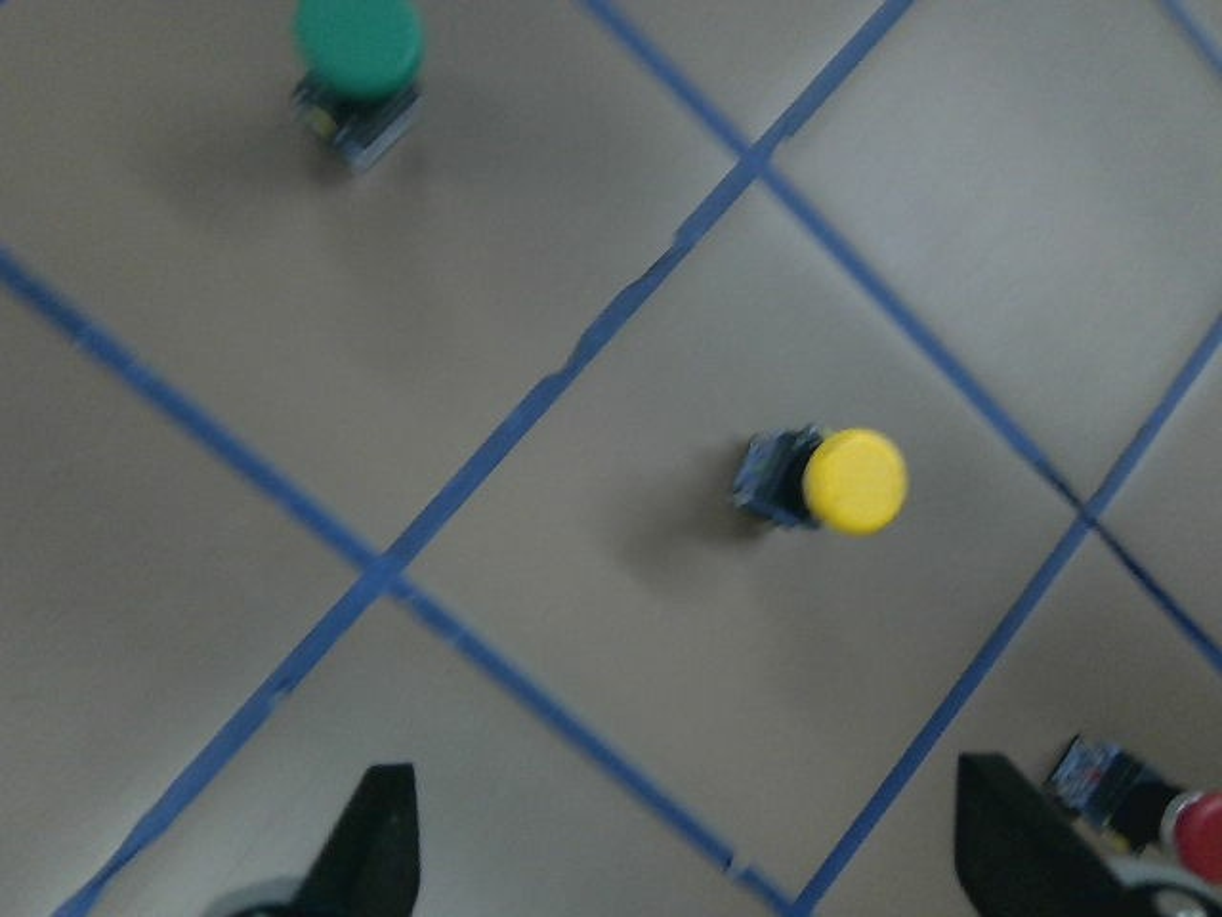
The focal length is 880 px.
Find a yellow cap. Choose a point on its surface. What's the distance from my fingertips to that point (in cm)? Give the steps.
Where the fingertips would meet: at (681, 785), depth ≈ 16.0 cm
Yellow cap: at (854, 478), depth ≈ 30.4 cm
Ahead = object depth - fingertip depth = 30.4 - 16.0 = 14.4 cm
Right of the fingertips ≈ 6.9 cm
Down from the fingertips ≈ -5.1 cm
Straight-line distance = √(ahead² + right² + down²) = √(14.4² + 6.9² + (-5.1)²) = 16.8 cm
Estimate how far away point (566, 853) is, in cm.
35.8
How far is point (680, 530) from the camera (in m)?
0.373
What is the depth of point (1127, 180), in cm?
44.4
